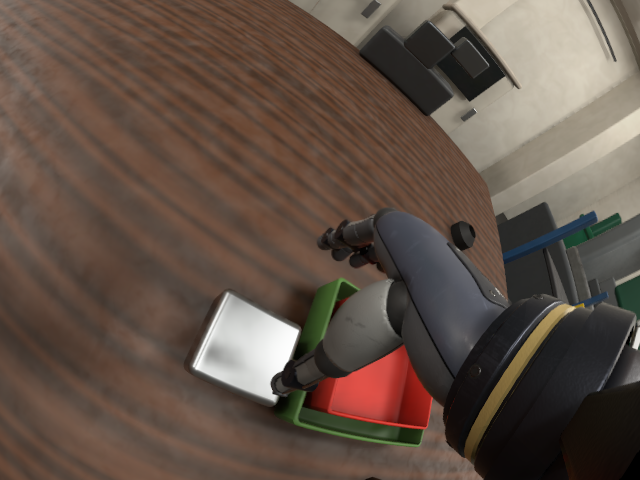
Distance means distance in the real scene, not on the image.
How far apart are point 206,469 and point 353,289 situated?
0.905ft

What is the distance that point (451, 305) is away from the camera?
7.5 centimetres

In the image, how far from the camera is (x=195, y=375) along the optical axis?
0.187 m

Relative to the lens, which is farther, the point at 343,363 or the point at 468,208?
the point at 468,208

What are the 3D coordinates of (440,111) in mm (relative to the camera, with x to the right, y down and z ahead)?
(1322, -1410, 2498)

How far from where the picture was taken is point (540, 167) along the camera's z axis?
306.8 cm

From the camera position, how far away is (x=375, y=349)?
9.7 cm

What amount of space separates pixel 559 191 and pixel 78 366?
21.178ft

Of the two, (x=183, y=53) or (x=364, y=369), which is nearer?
(x=364, y=369)

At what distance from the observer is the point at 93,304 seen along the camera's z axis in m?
0.192

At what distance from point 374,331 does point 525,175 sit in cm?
468.9

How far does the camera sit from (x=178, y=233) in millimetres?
275

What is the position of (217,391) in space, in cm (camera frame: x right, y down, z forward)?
(-10.6, 15.7, 23.3)

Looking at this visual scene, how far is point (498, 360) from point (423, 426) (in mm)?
345

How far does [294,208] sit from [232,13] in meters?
0.639

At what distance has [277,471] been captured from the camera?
222 mm

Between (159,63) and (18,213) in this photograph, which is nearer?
(18,213)

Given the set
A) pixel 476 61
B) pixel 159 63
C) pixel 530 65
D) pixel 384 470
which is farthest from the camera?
pixel 530 65

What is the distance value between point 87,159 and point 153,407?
0.954 ft

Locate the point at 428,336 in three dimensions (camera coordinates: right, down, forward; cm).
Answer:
(3.3, 3.0, 7.4)

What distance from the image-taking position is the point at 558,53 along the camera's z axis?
217.3 cm

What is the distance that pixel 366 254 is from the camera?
0.705 feet

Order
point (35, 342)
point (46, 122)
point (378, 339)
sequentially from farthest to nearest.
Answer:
point (46, 122) > point (35, 342) > point (378, 339)
